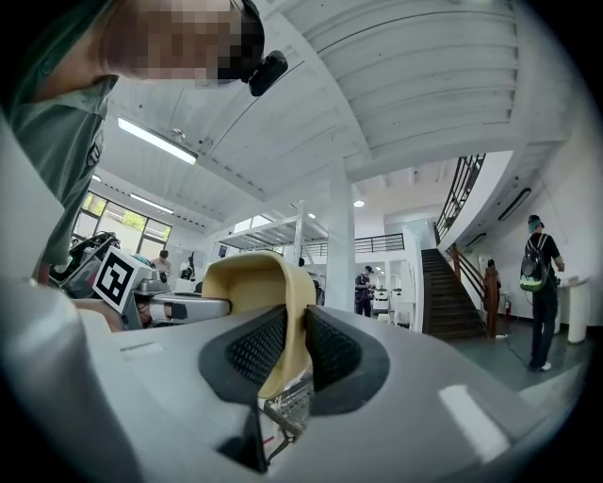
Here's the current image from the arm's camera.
Ranking the spot at pixel [422, 163] and the spot at pixel [254, 209] by distance from the camera, which comes out farther?
=> the spot at pixel [254, 209]
Tell me the distance from the camera to the white column at pixel [338, 250]. Use cm. Round it.
=> 138 centimeters
Estimate how far from the lens the spot at pixel [370, 247] is. Use cm. Round it.
=> 654 centimeters
depth of the spot at pixel [409, 209]
Use cm. Round it.
=> 589 centimeters
Work out how far the spot at pixel [254, 209] is from the white column at pixel [338, 250]. Use cm. Round it.
=> 210 centimeters
Check which of the spot at pixel [428, 263] and the spot at pixel [204, 202] is farther from the camera.
=> the spot at pixel [428, 263]
